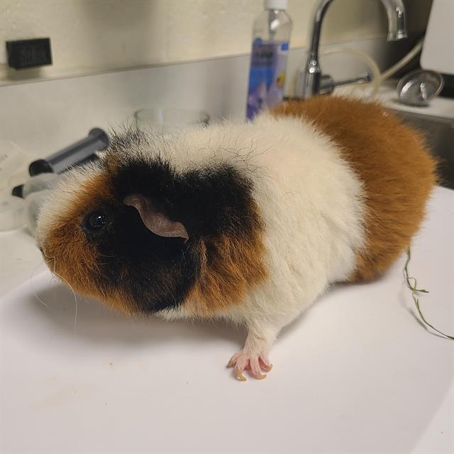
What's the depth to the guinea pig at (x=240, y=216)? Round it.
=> That's 37 centimeters.
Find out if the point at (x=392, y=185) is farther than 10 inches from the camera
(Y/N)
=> Y
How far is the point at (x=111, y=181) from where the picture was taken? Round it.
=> Roughly 37 centimeters from the viewpoint.
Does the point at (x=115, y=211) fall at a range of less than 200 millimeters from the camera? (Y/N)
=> N
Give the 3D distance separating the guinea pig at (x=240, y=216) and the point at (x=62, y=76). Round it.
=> It comes to 21 centimeters.
